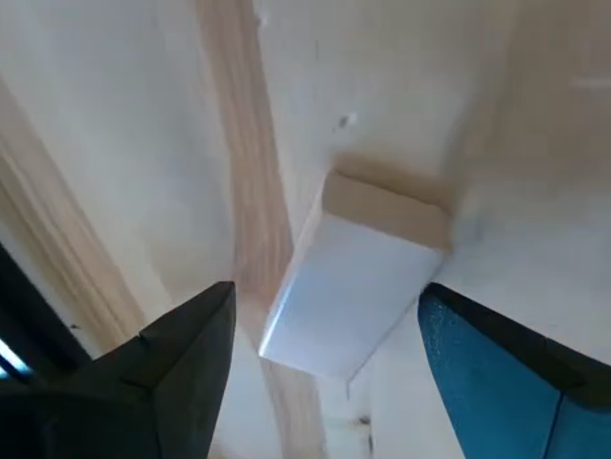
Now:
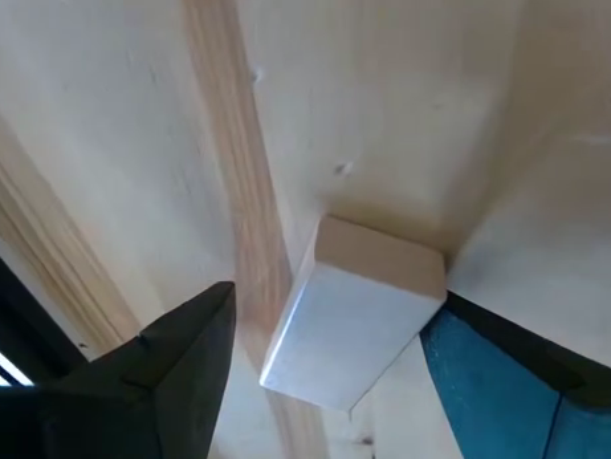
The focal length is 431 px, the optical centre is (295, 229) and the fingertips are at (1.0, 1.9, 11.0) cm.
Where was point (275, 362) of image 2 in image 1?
[273, 334]
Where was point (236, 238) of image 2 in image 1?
[236, 204]
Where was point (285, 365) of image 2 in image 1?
[283, 335]
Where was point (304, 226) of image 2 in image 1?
[307, 186]
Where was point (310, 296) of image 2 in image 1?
[313, 258]
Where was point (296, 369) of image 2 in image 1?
[294, 340]
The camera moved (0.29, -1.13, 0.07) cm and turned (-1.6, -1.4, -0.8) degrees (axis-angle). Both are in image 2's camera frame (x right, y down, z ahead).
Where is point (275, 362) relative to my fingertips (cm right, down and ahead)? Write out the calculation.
Same point in image 1: (273, 334)
Lens distortion: small
Without the rotation = (273, 334) rotated by (1.6, 1.4, 0.8) degrees = (282, 321)
Shift in y = 321 − 362 = -41 px
Pixels from centre = 321 − 229 = 92 px
Depth = (focal length × move down − pixels from centre × move ahead) / shift = (431 × (-1.13) − 92 × 0.07) / (-41) = (-487.03 − 6.44) / (-41) = -493.47 / (-41) = 12.0 cm
Right of the camera = (x − centre x) × depth / focal length = (275 − 295) × 12.0 / 431 = -0.6 cm
Down from the camera = (y − centre y) × depth / focal length = (362 − 229) × 12.0 / 431 = 3.7 cm
Offset = (right, down, depth) − fingertips = (-0.6, 3.7, 12.0) − (1.0, 1.9, 11.0) = (-1.6, 1.8, 1.0) cm
Would the fingertips close on that exact spot? no
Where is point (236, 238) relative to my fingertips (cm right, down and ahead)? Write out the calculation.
Same point in image 1: (236, 204)
Lens distortion: small
Without the rotation = (236, 204) rotated by (1.6, 1.4, 0.8) degrees = (247, 191)
Shift in y = 191 − 238 = -47 px
Pixels from centre = 191 − 229 = -38 px
Depth = (focal length × move down − pixels from centre × move ahead) / shift = (431 × (-1.13) − (-38) × 0.07) / (-47) = (-487.03 − (-2.66)) / (-47) = -484.37 / (-47) = 10.3 cm
Right of the camera = (x − centre x) × depth / focal length = (236 − 295) × 10.3 / 431 = -1.4 cm
Down from the camera = (y − centre y) × depth / focal length = (238 − 229) × 10.3 / 431 = 0.2 cm
Offset = (right, down, depth) − fingertips = (-1.4, 0.2, 10.3) − (1.0, 1.9, 11.0) = (-2.4, -1.7, -0.7) cm
Would the fingertips close on that exact spot? no
